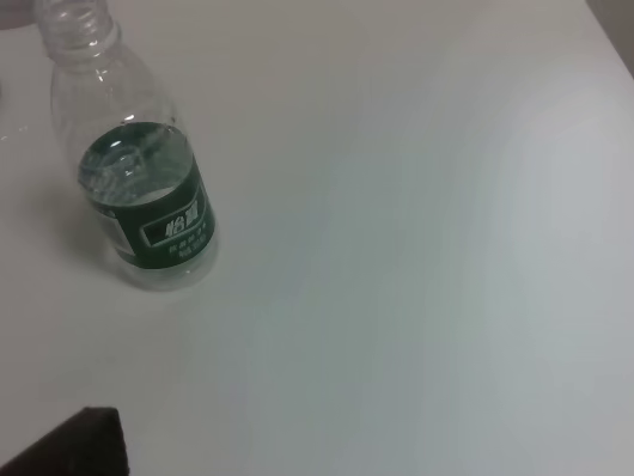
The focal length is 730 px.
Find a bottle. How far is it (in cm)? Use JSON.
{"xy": [117, 128], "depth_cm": 30.5}
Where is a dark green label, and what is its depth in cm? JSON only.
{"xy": [134, 164], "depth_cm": 31.0}
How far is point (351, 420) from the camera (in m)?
0.33
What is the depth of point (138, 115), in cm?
30.9
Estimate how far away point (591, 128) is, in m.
0.47
